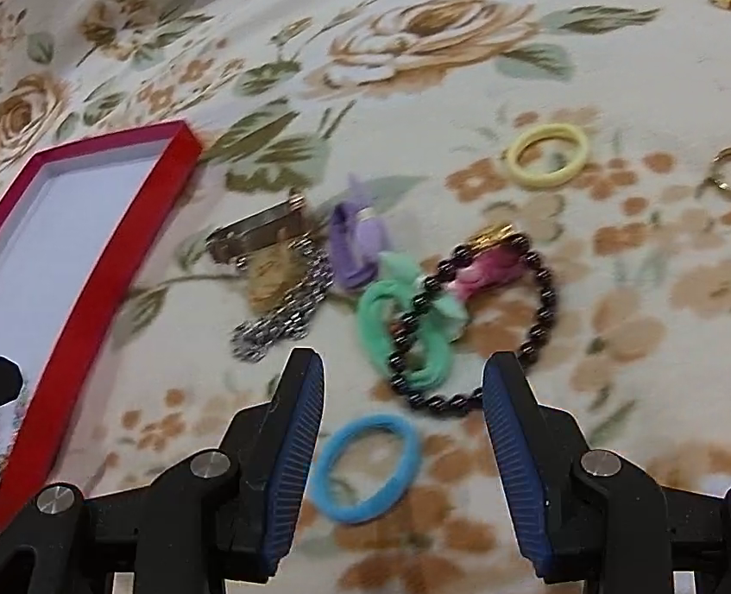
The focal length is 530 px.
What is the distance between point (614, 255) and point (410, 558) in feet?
0.406

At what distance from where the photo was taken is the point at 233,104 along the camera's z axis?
363 mm

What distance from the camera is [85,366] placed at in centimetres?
25.7

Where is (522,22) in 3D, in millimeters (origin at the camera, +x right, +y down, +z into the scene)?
(93, -161, 275)

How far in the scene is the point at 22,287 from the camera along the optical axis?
13.08 inches

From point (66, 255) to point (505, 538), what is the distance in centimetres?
33.2

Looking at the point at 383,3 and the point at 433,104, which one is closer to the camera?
the point at 433,104

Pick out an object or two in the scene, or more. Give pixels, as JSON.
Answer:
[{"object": "black bead bracelet", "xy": [477, 316]}]

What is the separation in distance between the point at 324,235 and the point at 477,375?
10.8cm

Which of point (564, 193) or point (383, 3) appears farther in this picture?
point (383, 3)

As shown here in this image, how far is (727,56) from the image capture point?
198 millimetres

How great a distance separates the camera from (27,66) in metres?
0.507

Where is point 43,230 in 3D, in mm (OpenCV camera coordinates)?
(-255, -44, 362)

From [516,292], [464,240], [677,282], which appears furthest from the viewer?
[464,240]

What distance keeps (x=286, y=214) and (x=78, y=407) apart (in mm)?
155

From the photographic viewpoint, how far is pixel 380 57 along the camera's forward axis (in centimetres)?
31.0

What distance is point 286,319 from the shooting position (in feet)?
0.741

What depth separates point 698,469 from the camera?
12.0 centimetres
